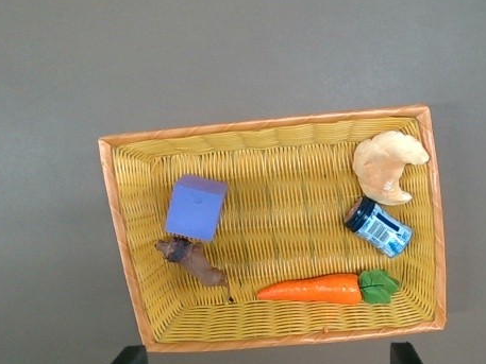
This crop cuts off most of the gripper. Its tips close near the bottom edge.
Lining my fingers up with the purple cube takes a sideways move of 10.7 cm to the left.
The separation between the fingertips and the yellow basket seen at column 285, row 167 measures 39.8 cm.
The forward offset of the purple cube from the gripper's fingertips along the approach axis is 33.6 cm.
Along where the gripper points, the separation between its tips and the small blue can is 35.4 cm.
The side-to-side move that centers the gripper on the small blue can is 10.1 cm to the right.
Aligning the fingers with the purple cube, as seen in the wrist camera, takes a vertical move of 2.3 cm up.
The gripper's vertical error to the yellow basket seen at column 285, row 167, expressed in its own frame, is 5.8 cm up.
